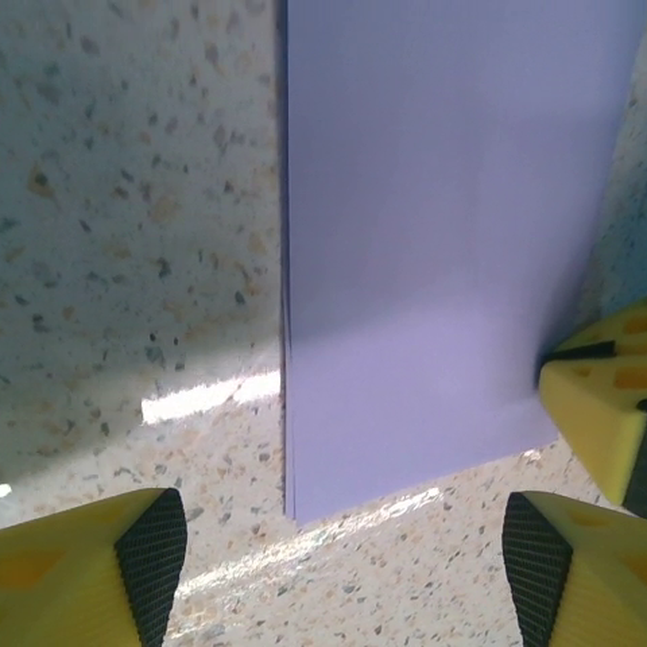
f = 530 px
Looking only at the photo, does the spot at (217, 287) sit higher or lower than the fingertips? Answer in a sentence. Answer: The spot at (217, 287) is higher in the photo.
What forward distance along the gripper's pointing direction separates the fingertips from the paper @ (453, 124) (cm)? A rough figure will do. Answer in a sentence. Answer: In the gripper's forward direction, the gap from the tips to the paper measures 7cm.
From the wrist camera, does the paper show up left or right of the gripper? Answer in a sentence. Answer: For alignment with the paper, the direction of travel is right.
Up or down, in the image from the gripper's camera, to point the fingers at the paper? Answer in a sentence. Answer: For the jaws to point directly at the paper, the camera frame direction is up.
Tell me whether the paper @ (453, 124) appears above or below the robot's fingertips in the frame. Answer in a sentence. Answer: The paper @ (453, 124) appears above the robot's fingertips in the frame.
